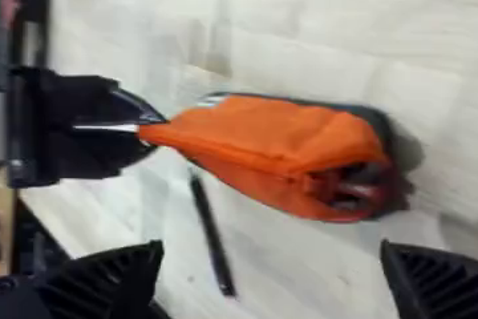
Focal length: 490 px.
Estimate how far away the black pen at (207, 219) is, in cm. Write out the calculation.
Physical size ≈ 13.5 cm
Opposite edges: (193, 172), (229, 295)
Size in the image = √((229 - 193)² + (295 - 172)²) = 128 px
Depth = focal length × physical size / size in the image = 490 × 13.5 / 128 = 51.7 cm
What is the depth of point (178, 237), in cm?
55.6
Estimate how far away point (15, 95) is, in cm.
39.6
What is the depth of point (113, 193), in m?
0.68
